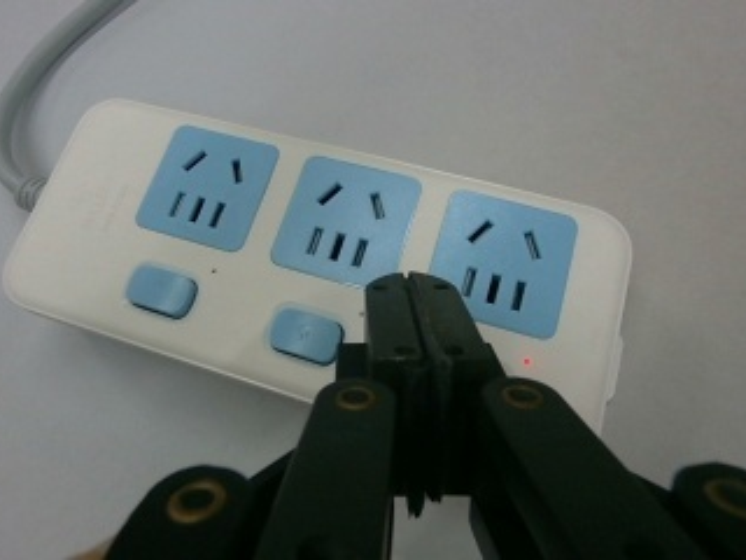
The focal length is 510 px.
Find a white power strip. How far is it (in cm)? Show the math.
Pixel: (213, 232)
Edge pixels: (294, 394), (351, 151)
Span in the image = √((351 − 294)² + (394 − 151)²) = 250 px
Real span ≈ 6.9 cm
Depth = focal length × real span ÷ span in the image = 510 × 6.9 ÷ 250 = 14.1 cm
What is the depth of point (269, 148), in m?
0.146
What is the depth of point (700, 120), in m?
0.170
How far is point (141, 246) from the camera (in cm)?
14.0
